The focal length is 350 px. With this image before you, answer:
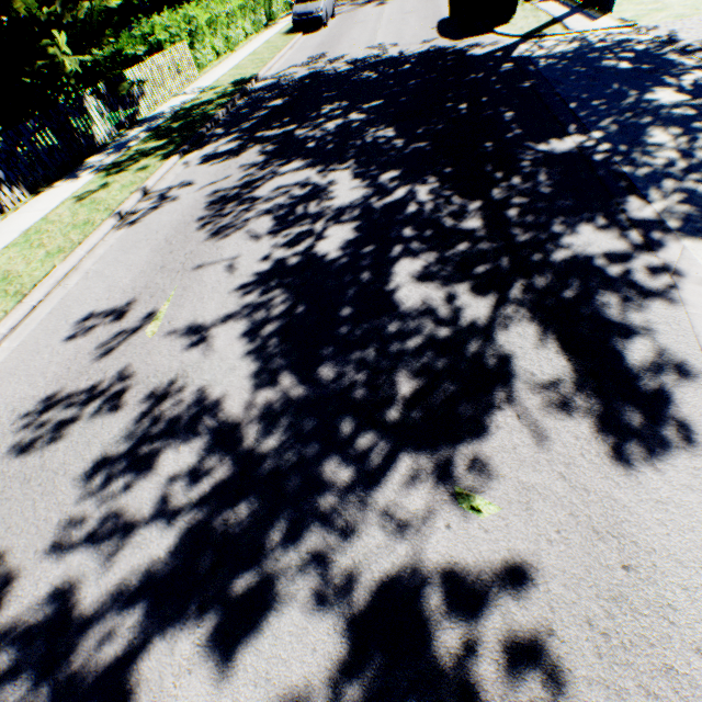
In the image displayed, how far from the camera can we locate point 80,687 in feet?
7.68

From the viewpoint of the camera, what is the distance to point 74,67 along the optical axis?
8.23m

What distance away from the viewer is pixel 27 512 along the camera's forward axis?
3232mm

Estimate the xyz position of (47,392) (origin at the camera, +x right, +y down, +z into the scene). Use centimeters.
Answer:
(-368, 50, 426)

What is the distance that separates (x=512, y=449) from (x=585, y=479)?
0.53 m

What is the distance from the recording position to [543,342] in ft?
11.7

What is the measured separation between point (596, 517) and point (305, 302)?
142 inches

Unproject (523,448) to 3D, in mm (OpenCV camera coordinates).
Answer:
(1442, 810, 2930)

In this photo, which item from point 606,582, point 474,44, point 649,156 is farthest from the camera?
point 474,44

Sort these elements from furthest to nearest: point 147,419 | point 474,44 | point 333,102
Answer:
point 474,44, point 333,102, point 147,419

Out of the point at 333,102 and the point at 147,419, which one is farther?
the point at 333,102

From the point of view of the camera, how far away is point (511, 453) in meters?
2.92

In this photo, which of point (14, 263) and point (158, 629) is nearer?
point (158, 629)

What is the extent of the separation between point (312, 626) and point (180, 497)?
1.55m

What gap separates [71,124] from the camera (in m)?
9.96

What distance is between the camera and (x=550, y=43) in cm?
1056

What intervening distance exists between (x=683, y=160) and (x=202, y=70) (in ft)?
66.4

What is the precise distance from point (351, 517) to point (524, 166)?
620cm

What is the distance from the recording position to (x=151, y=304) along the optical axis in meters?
5.10

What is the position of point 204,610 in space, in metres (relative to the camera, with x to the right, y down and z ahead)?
(-1.05, 1.86, 2.52)

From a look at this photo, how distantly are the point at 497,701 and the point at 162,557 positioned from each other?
2.50 m

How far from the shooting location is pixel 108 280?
18.9 feet

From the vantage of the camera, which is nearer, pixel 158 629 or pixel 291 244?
pixel 158 629
